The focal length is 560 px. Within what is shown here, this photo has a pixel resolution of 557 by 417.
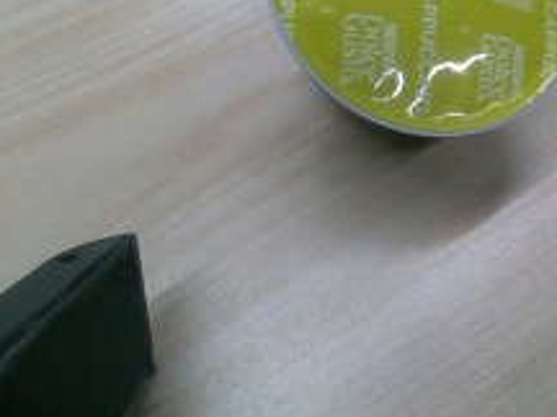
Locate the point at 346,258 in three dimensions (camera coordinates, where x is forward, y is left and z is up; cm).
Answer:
(10.8, -1.3, -1.0)

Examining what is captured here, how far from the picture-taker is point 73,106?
13.3 centimetres

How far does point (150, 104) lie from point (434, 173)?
0.065 meters

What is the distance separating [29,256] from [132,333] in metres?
0.043

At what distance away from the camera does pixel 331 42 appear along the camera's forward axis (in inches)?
3.44

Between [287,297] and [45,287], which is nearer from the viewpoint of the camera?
[45,287]

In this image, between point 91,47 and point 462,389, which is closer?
point 462,389

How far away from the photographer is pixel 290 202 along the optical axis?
0.115 metres

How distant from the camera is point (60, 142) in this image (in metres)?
0.129

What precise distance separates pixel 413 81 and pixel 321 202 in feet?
0.116

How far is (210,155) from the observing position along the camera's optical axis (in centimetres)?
12.2

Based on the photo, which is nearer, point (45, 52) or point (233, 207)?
point (233, 207)

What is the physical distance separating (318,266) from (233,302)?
0.057 feet

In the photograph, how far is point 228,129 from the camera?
0.125m

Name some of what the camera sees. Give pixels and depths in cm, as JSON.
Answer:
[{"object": "loose capsule", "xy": [421, 19], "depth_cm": 8.8}]

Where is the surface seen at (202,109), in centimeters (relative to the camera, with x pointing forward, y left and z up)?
(12.8, 1.6, 2.2)

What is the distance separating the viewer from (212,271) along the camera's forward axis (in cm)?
11.0

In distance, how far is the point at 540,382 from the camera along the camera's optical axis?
0.092 meters
